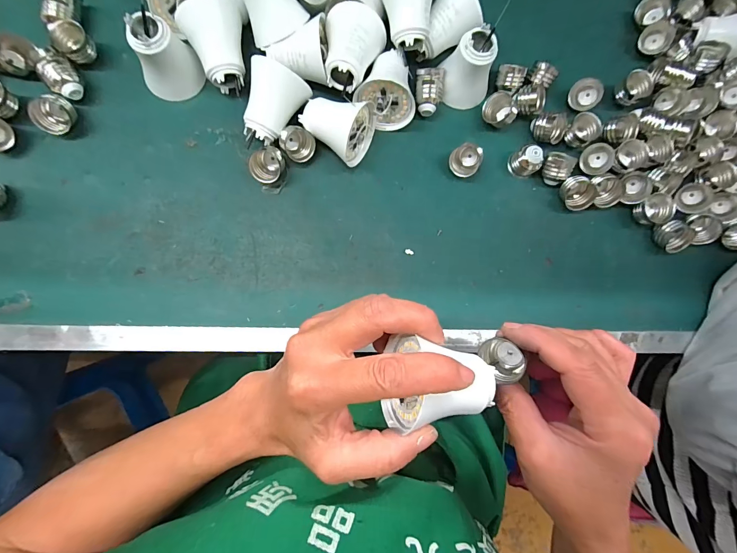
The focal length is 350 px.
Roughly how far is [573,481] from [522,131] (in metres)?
0.291

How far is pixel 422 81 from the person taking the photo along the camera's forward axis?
310mm

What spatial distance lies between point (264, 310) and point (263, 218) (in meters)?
0.081

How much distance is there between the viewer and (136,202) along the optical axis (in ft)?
0.977

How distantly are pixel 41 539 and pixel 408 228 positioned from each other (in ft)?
1.052

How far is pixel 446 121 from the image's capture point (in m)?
0.330

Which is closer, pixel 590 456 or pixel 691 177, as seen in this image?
pixel 590 456

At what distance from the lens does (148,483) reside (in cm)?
21.2

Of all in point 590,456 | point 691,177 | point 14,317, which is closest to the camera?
point 590,456

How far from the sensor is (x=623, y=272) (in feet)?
1.085

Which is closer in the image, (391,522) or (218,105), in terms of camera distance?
(391,522)

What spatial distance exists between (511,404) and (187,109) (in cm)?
34.9

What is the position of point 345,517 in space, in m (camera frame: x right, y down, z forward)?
(-0.011, 0.122, 0.176)

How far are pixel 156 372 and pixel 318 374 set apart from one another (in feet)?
3.037

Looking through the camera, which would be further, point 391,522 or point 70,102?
point 70,102

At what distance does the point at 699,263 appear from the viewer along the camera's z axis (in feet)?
1.079

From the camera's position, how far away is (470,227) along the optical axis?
319 mm

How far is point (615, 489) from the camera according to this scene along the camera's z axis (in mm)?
175

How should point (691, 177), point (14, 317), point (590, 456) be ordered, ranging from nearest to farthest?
point (590, 456), point (14, 317), point (691, 177)

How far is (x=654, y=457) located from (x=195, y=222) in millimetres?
538

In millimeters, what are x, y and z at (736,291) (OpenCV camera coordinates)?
(327, 14, 309)

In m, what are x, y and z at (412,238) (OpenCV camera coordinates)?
(0.040, -0.034, 0.314)

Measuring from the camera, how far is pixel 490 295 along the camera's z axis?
31.6cm
